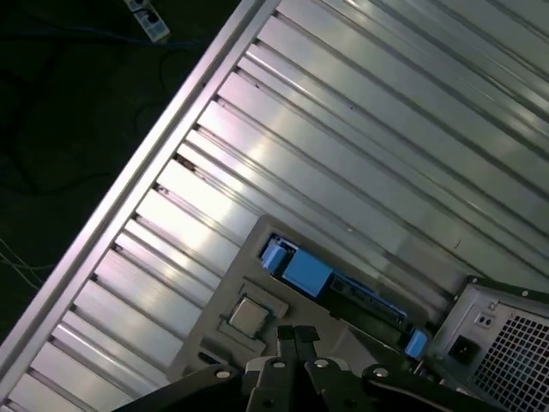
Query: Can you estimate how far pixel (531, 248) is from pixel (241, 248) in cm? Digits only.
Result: 33.4
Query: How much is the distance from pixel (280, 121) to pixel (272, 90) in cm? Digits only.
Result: 3.7
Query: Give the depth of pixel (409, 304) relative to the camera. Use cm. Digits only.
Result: 37.5
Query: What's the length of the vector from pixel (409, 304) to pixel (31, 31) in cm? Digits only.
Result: 142.4
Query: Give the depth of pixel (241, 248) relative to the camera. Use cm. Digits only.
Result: 36.8
